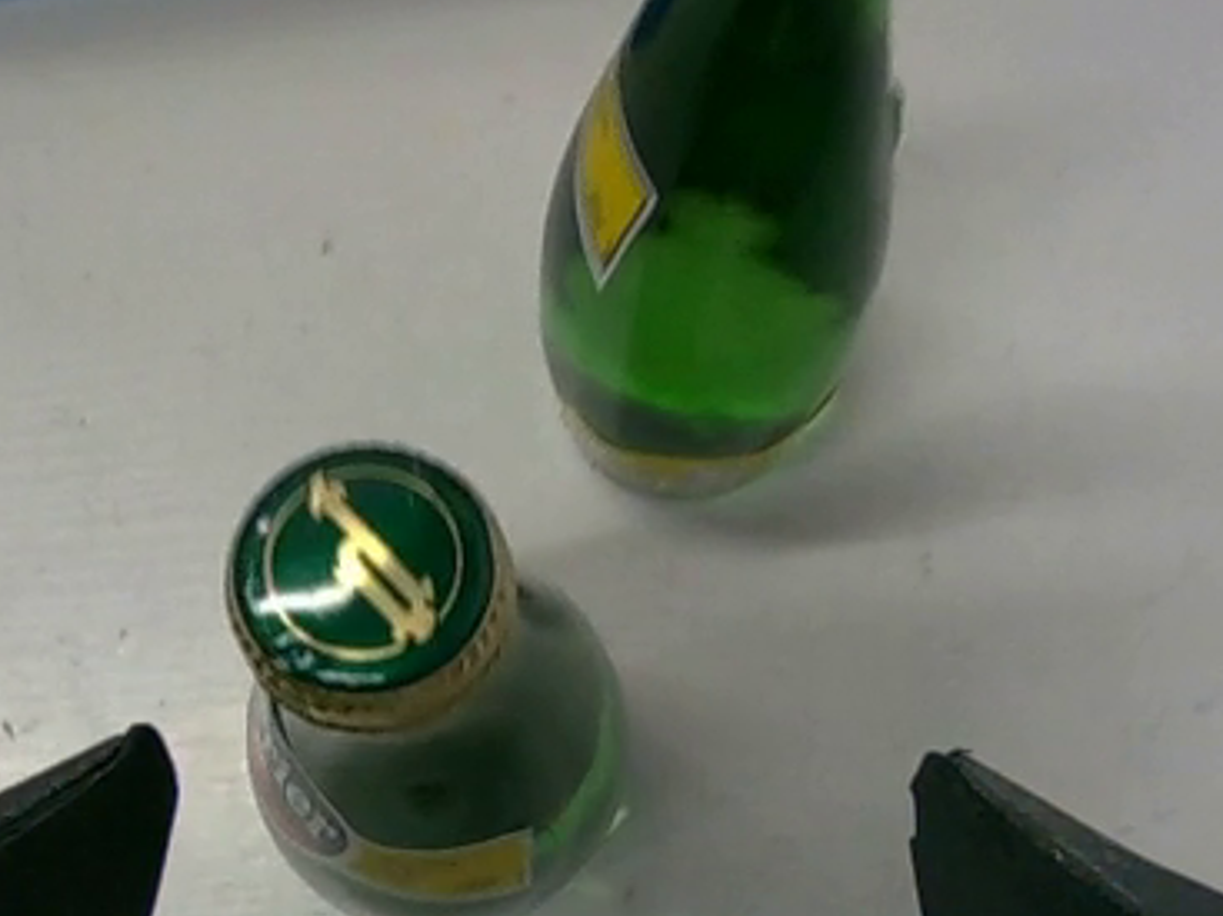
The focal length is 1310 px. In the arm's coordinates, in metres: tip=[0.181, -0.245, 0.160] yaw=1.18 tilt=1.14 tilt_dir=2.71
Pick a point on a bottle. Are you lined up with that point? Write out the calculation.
Bottle: at (714, 238)
Spot straight below the gripper: (525, 810)
Error right in the image: about 0.028 m
Error up in the image: about 0.095 m
Image right, in the arm's axes = (cos(yaw), sin(yaw)) = (cos(1.18), sin(1.18)) = (0.381, 0.925)
Image up, in the arm's axes = (-sin(yaw), cos(yaw)) = (-0.925, 0.381)
Move = error right * image right + error up * image up = 0.028 * (0.381, 0.925) + 0.095 * (-0.925, 0.381) = (-0.077, 0.062) m
Target = tip + move = (0.181, -0.245) + (-0.077, 0.062) = (0.104, -0.183) m
Length of the move = sqrt((-0.077)^2 + 0.062^2) = 0.099 m
Lined up (within 0.02 m)? 0.099 >= 0.02, so no
